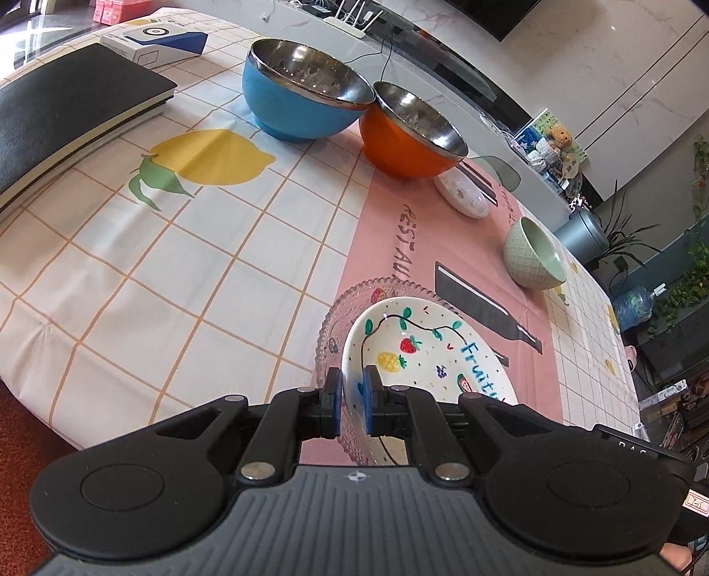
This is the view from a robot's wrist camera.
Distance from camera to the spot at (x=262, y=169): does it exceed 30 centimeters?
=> Nope.
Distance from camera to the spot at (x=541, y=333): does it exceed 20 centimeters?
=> Yep.
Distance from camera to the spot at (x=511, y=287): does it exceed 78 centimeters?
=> Nope.
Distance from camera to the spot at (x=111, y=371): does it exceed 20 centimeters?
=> Nope.
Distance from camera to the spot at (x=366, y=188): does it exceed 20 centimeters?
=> Yep.
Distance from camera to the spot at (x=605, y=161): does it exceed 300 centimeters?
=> Nope.
